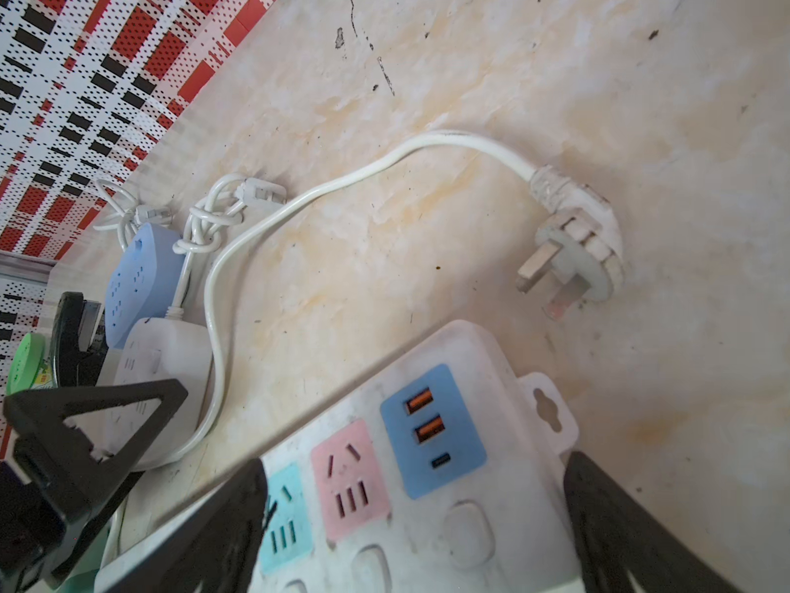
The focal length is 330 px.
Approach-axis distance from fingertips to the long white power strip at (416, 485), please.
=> 7 mm
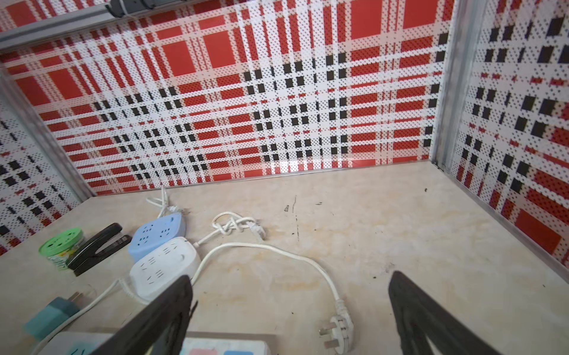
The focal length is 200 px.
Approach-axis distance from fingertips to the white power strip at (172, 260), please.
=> 186 mm
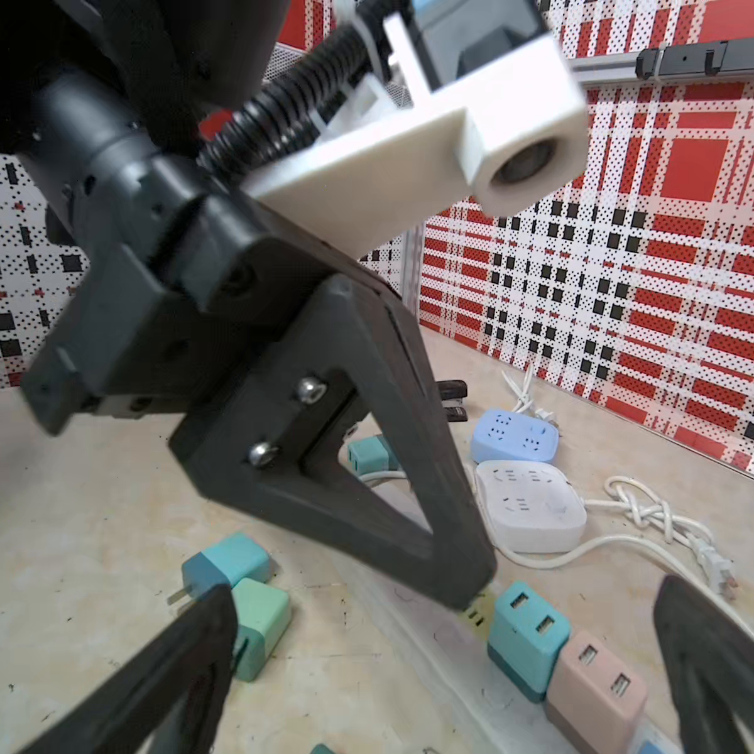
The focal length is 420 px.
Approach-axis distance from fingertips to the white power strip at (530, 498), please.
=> 244 mm
